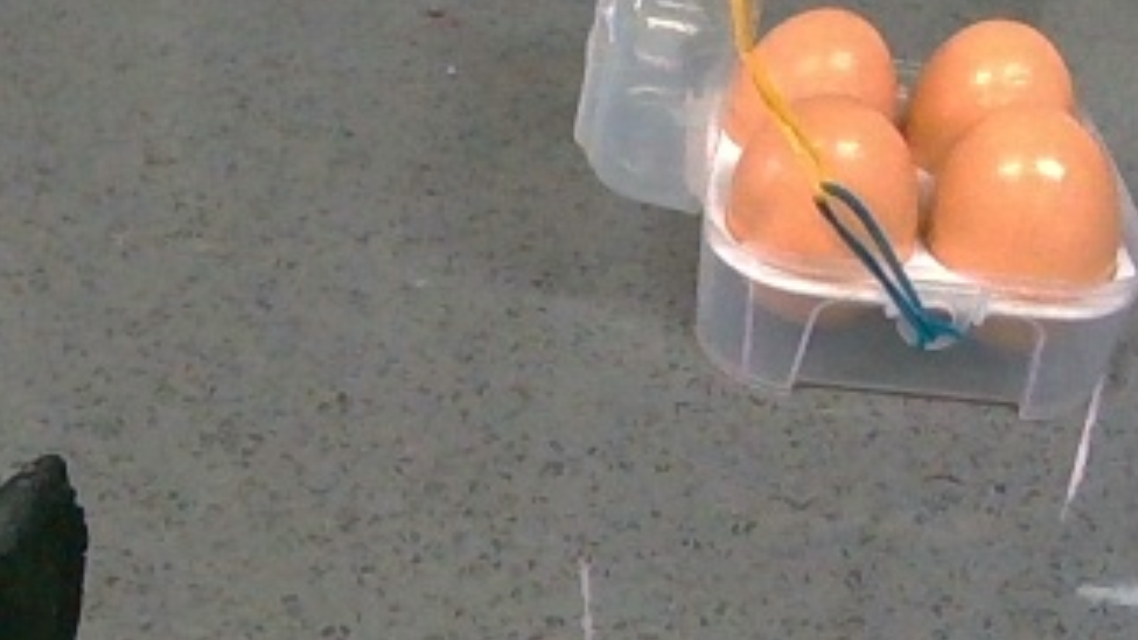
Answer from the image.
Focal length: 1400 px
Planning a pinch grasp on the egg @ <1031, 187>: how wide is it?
39mm
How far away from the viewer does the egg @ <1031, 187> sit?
297mm
